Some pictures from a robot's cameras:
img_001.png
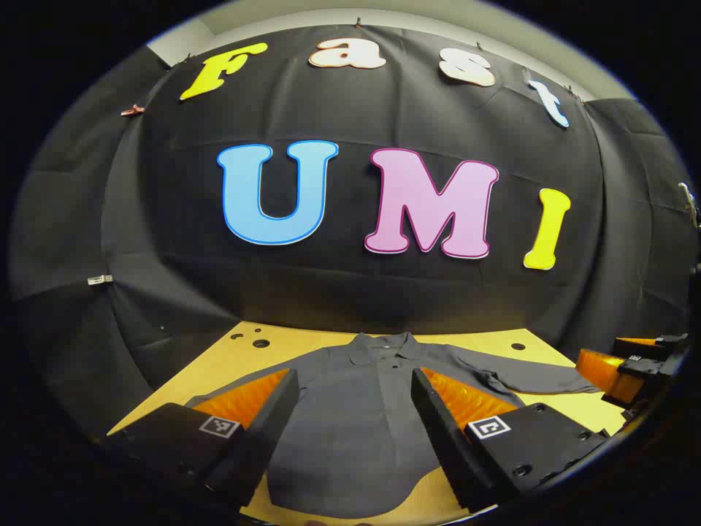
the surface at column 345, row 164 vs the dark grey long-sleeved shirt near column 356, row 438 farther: the surface at column 345, row 164
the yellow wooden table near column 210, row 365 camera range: 19 inches
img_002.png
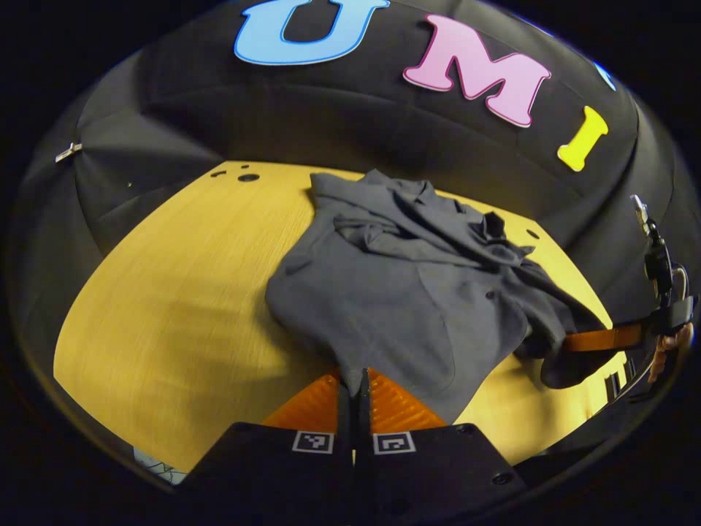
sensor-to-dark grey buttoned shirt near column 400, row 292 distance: 11 inches
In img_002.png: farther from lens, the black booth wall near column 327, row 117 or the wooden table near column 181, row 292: the black booth wall
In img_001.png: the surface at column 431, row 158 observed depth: 20 inches
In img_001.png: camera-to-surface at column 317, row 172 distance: 21 inches
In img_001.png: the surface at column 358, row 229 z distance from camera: 23 inches
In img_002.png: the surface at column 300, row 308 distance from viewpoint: 9 inches
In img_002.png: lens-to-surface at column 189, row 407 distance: 5 inches
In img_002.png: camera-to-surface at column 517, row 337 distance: 9 inches
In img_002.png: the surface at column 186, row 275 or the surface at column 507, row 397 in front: the surface at column 507, row 397
